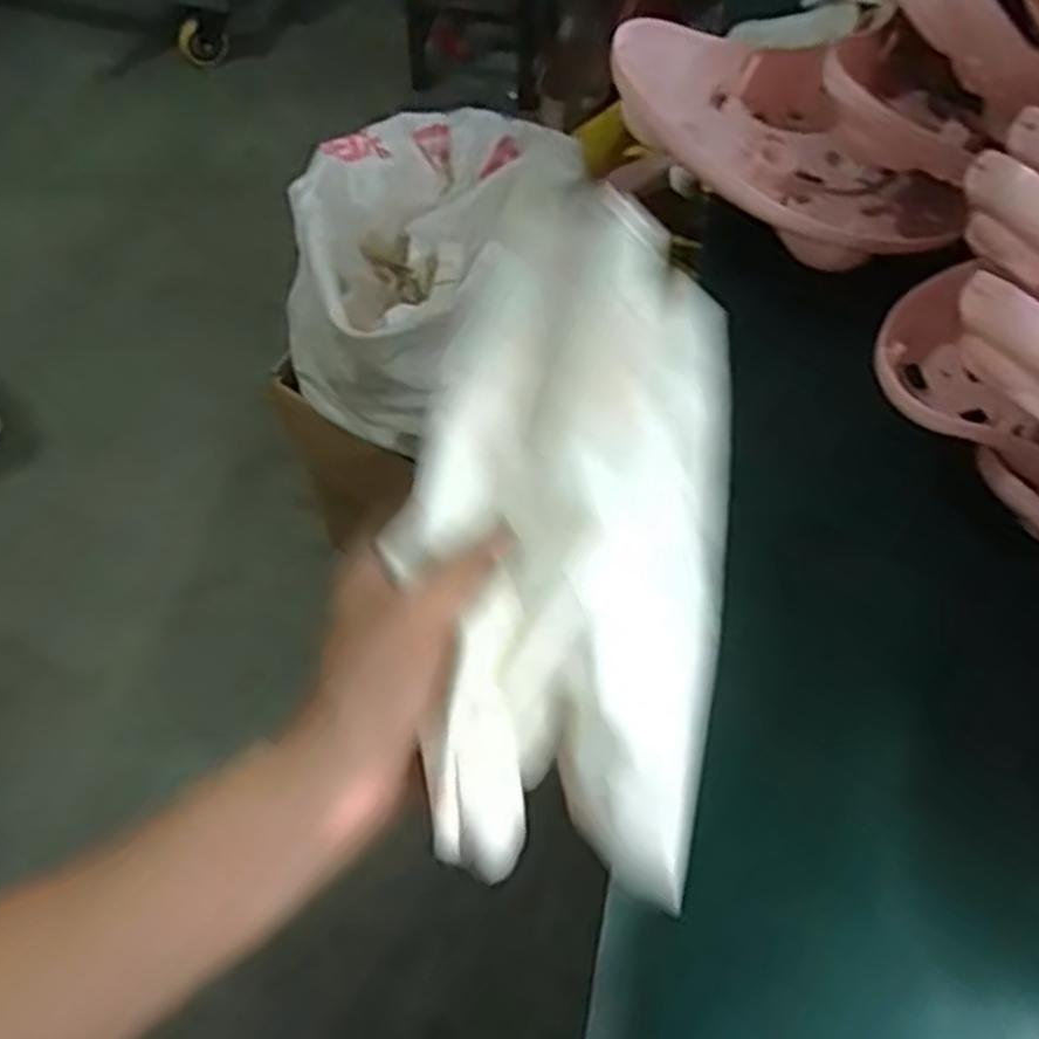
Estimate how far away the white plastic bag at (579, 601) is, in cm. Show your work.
Edges: (556, 195), (503, 879)
Actual size ~ 29.1 cm
Size in the image = sqrt((556 - 503)**2 + (879 - 195)**2) = 686 px
Focal length ~ 910 px
Distance = focal length * actual size / size in the image = 910 * 29.1 / 686 = 38.6 cm
